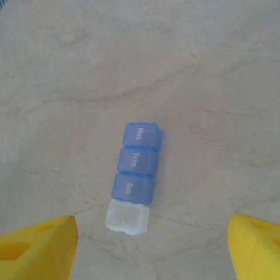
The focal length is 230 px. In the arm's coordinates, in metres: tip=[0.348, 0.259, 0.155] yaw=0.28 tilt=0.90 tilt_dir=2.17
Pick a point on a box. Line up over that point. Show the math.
Box: pixel (134, 177)
Where the gripper would land: (205, 230)
Offset right in the picture ~ -0.064 m
Offset up in the picture ~ 0.051 m
Picture right, in the arm's axes = (cos(yaw), sin(yaw)) = (cos(0.28), sin(0.28)) = (0.961, 0.276)
Picture up, in the arm's axes = (-sin(yaw), cos(yaw)) = (-0.276, 0.961)
Move = offset right * picture right + offset up * picture up = -0.064 * (0.961, 0.276) + 0.051 * (-0.276, 0.961) = (-0.076, 0.031) m
Target = tip + move = (0.348, 0.259) + (-0.076, 0.031) = (0.272, 0.290) m
Distance to move = sqrt((-0.076)**2 + 0.031**2) = 0.082 m
Lined up before moving (within 0.02 m)? 0.082 >= 0.02, so no
